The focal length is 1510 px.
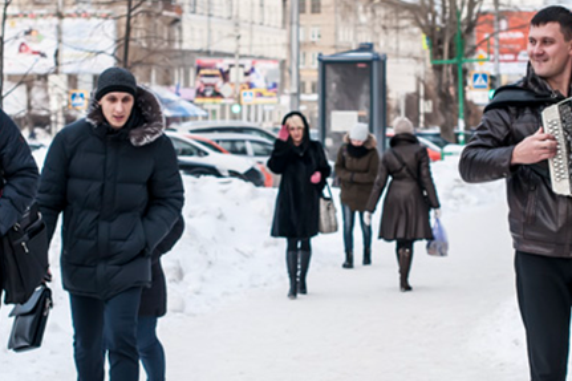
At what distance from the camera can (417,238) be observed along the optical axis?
45.7 ft

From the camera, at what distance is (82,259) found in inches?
261

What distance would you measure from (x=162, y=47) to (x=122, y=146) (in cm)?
6794

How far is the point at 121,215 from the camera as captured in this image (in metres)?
6.63

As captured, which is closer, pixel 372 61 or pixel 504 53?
pixel 372 61

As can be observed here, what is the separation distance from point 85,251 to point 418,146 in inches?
319

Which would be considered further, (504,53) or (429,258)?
(504,53)

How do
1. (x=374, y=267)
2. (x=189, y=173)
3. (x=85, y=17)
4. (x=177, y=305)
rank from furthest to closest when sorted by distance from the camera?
(x=85, y=17) → (x=189, y=173) → (x=374, y=267) → (x=177, y=305)

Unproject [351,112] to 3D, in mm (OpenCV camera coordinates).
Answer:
(1312, -1580, 30499)

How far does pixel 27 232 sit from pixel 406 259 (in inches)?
309

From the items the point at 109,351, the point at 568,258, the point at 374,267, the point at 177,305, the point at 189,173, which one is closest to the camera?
the point at 568,258

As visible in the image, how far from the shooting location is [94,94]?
22.1 feet

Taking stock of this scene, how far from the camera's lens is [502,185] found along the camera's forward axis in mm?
35003

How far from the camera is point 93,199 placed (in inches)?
260

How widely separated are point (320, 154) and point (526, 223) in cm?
815

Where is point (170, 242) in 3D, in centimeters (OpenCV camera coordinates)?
(-56, 25, 735)

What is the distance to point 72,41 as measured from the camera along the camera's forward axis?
46979 mm

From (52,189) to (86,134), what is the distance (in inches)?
11.2

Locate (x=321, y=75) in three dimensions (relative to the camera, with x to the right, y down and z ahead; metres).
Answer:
(0.72, -2.33, 30.51)

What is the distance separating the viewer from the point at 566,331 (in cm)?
579

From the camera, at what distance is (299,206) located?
529 inches

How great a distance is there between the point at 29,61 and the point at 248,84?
87.1 ft
